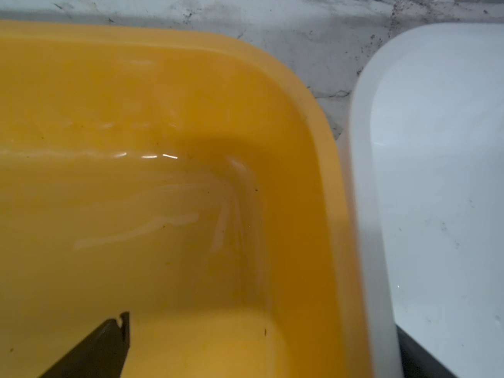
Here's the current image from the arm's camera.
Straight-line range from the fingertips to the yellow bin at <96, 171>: 113 mm.
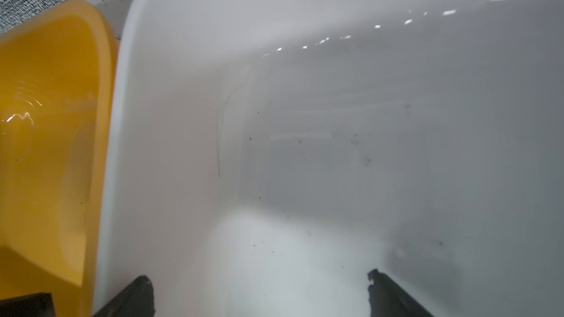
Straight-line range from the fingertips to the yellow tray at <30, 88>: 292 mm.
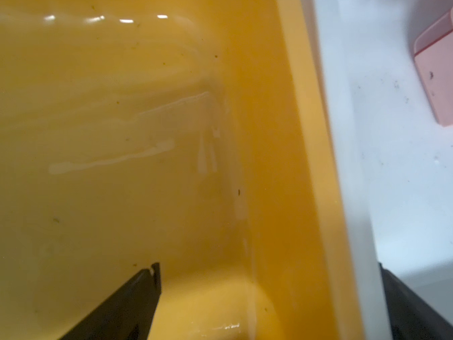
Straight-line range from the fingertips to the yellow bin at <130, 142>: 87 mm.
